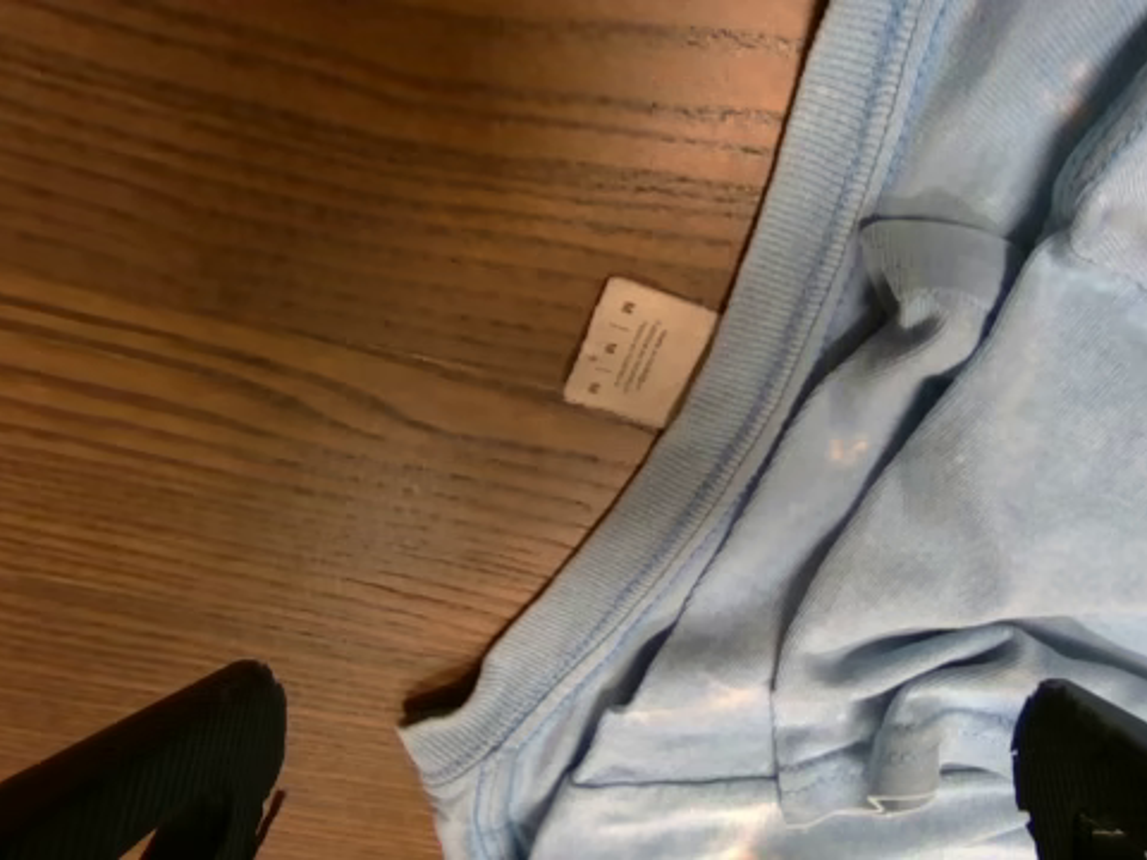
Query: Going by the photo, to move the cloth seen at [1031, 464] to where the white label is, would you go right or left?
Result: left
Query: To head to the cloth seen at [1031, 464], should the white label move down or up in the image?
Result: down
Query: Is the white label too wide for gripper fingers that max out at 4.6cm? Write 1 for yes and 0 for no.
Result: 0
